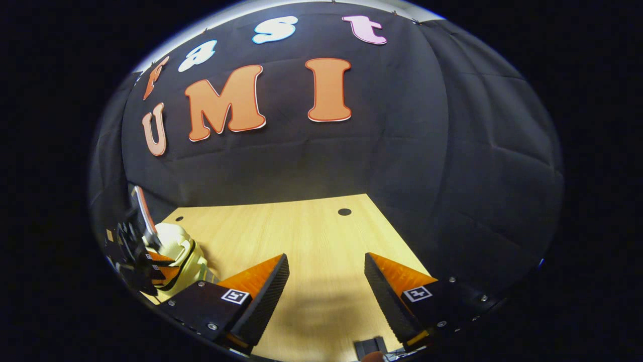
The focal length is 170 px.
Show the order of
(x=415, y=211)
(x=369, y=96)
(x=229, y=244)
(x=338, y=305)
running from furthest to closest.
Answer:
(x=415, y=211)
(x=369, y=96)
(x=229, y=244)
(x=338, y=305)

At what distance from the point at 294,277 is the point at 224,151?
23.57 inches

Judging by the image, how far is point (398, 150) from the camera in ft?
2.26

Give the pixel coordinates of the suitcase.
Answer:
[183,249]

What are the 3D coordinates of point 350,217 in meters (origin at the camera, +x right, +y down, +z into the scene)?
(0.109, 0.141, 0.609)

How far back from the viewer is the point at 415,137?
62.5cm

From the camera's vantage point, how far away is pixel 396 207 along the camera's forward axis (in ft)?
2.62

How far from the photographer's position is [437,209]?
60.5cm

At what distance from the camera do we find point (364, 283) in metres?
0.32

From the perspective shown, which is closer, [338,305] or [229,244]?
[338,305]

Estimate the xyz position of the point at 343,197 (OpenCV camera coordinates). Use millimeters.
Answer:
(104, 66, 771)

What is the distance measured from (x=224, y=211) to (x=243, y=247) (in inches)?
12.78

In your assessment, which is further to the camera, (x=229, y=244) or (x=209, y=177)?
(x=209, y=177)

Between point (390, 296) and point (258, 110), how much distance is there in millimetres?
669

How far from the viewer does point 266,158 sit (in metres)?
0.64

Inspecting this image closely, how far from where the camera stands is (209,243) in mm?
457

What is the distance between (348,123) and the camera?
23.70 inches

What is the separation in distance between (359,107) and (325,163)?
30.5cm
